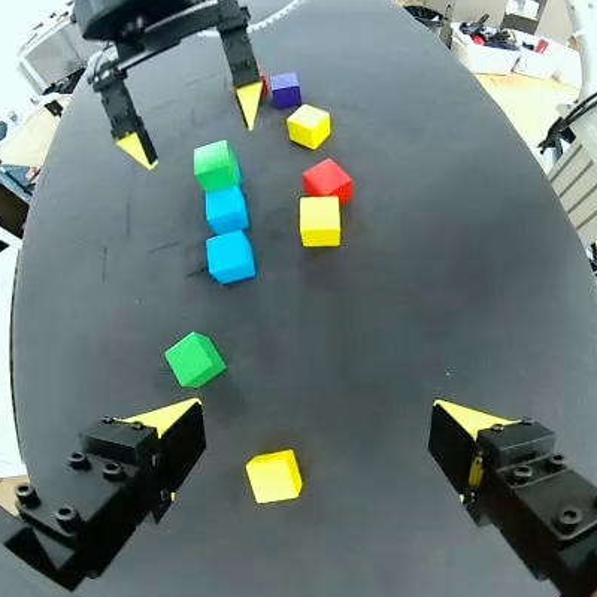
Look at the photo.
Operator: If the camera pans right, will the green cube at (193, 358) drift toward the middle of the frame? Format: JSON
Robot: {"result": "no"}
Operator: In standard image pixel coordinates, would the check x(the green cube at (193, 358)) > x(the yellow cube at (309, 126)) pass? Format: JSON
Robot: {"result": "no"}
